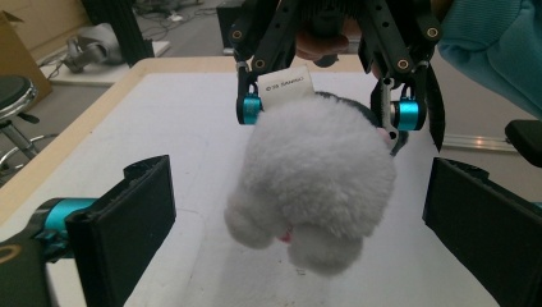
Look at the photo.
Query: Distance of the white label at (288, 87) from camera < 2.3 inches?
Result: No.
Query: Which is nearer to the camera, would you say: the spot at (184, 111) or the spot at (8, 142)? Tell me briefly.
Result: That's the spot at (184, 111).
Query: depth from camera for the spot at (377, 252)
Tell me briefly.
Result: Around 10.2 inches.
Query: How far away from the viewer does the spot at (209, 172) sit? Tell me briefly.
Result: The camera is 13.9 inches from the spot at (209, 172).
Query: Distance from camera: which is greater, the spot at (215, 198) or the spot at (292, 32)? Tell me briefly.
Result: It would be the spot at (215, 198).
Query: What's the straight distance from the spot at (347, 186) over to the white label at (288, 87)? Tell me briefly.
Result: That's roughly 1.5 inches.
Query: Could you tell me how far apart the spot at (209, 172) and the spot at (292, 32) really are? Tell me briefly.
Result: 9.3 inches or so.
